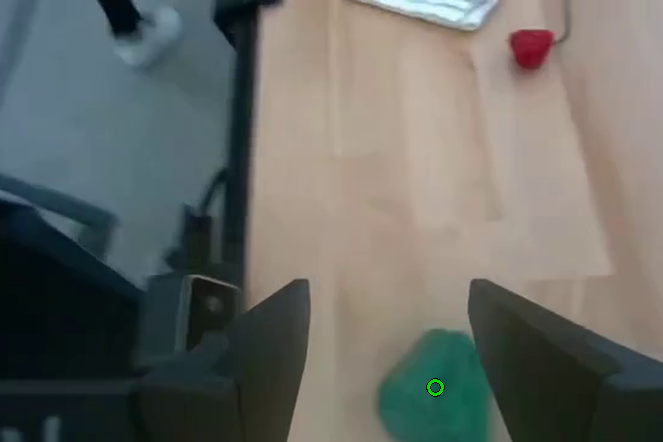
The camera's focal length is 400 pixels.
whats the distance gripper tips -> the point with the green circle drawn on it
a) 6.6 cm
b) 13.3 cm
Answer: a
